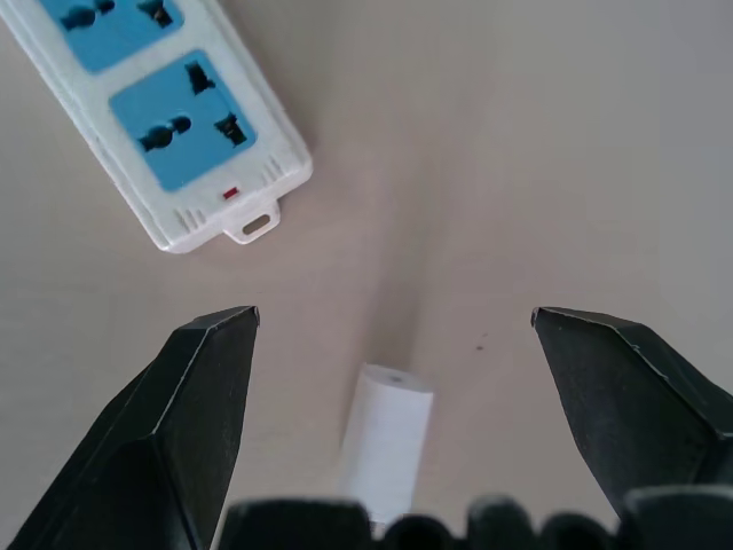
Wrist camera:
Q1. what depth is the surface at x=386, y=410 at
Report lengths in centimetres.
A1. About 15.5 centimetres.

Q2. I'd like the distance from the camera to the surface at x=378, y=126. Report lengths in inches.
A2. About 7.3 inches.

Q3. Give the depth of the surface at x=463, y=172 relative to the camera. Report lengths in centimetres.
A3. About 19.5 centimetres.

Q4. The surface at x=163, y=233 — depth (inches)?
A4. About 5.6 inches.

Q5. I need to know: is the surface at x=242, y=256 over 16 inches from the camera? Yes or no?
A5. No.

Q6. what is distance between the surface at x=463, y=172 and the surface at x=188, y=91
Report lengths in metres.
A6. About 0.113 metres.

